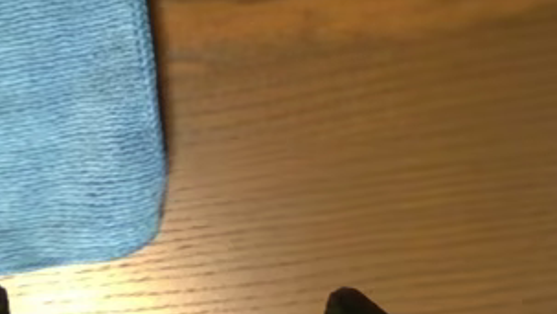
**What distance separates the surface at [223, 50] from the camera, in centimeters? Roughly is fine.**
It's roughly 20 cm from the lens.

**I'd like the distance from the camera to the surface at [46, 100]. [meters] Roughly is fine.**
The surface at [46, 100] sits about 0.19 m away.

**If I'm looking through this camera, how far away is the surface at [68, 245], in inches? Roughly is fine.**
It's roughly 8 in from the lens.

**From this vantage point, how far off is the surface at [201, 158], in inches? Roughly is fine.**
Approximately 8 in.

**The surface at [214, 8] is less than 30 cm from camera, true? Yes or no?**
yes

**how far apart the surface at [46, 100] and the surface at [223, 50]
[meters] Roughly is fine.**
About 0.06 m.

